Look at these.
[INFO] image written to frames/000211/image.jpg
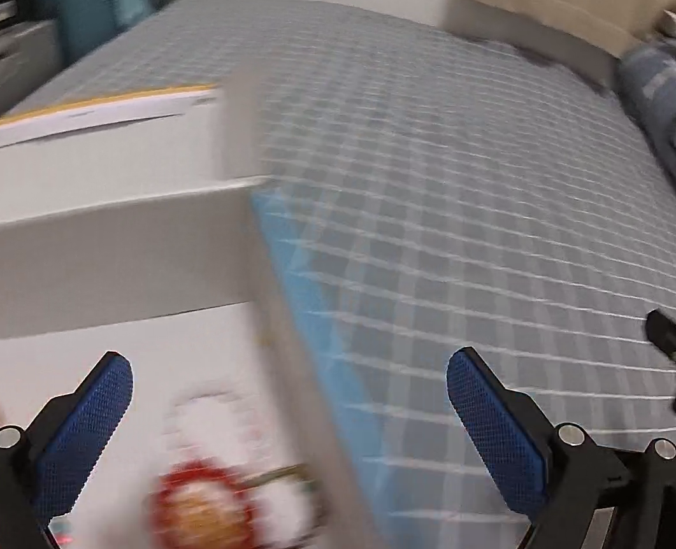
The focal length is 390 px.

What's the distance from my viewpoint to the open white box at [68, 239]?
20.4 centimetres
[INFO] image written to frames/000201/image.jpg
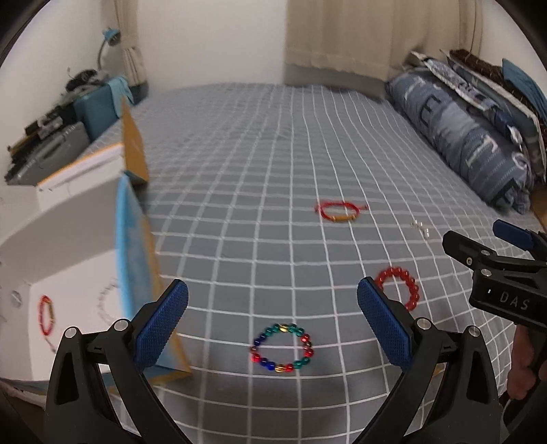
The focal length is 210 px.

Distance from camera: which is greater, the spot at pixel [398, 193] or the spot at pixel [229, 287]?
the spot at pixel [398, 193]
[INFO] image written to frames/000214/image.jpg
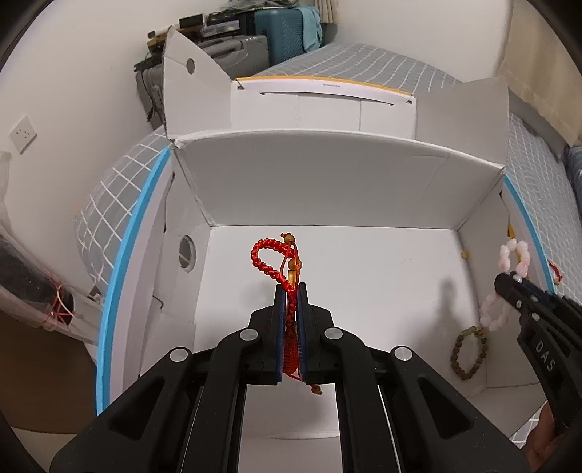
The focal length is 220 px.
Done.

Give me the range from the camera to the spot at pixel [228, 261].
22.8 centimetres
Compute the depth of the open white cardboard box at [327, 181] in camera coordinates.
19.2 centimetres
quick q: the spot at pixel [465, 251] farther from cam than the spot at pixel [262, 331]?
yes
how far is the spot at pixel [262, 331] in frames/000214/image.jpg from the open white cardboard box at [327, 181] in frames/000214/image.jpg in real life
14.9 centimetres
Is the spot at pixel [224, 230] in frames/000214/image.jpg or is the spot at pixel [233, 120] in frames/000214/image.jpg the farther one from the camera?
the spot at pixel [233, 120] in frames/000214/image.jpg
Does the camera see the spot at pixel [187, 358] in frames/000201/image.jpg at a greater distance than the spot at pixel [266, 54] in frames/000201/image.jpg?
no
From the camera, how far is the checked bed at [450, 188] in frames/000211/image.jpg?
49.9 centimetres
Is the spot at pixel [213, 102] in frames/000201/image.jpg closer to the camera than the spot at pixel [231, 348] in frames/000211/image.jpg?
no
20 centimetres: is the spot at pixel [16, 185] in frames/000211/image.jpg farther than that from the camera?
yes
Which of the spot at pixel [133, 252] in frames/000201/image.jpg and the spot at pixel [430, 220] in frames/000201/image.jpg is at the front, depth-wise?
the spot at pixel [133, 252] in frames/000201/image.jpg
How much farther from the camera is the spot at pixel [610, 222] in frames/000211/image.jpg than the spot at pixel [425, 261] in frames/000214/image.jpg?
30.4 centimetres
